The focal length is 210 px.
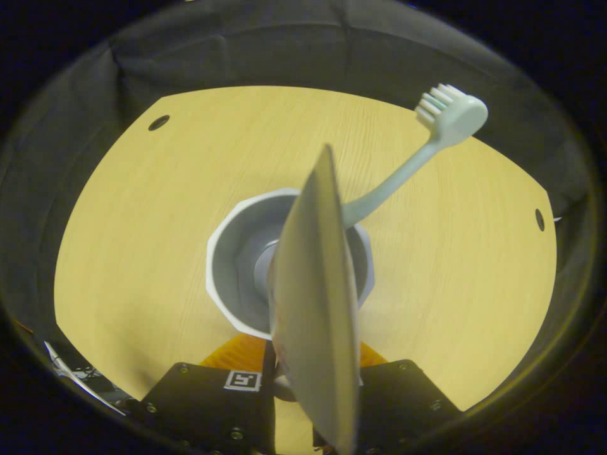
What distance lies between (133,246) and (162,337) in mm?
134

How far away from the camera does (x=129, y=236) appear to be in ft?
0.640

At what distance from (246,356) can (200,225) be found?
0.546ft

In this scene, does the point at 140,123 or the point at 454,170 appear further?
the point at 140,123

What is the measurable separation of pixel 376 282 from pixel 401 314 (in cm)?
4.9

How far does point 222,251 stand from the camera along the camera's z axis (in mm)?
88

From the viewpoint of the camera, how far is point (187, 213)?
0.675ft

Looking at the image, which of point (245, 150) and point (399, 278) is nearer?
point (399, 278)

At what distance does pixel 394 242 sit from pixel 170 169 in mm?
305

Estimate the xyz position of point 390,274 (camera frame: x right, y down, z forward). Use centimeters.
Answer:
(8.7, 5.2, 18.3)

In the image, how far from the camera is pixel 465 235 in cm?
19.3

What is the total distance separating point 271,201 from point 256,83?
469 millimetres

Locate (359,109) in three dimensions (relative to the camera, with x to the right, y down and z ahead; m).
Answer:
(0.095, -0.223, 0.272)

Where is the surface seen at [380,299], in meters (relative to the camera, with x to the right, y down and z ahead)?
(0.076, 0.078, 0.175)

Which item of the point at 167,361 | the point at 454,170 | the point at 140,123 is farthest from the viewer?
the point at 140,123

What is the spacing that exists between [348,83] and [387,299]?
1.475ft

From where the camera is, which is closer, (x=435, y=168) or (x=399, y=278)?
(x=399, y=278)

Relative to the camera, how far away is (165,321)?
0.163 m

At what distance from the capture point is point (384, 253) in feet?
0.625

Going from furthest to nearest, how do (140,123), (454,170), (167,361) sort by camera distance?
(140,123) > (454,170) > (167,361)

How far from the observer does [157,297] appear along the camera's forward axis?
172 millimetres

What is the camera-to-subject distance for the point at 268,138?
0.245 metres

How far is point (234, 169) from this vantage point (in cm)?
22.6
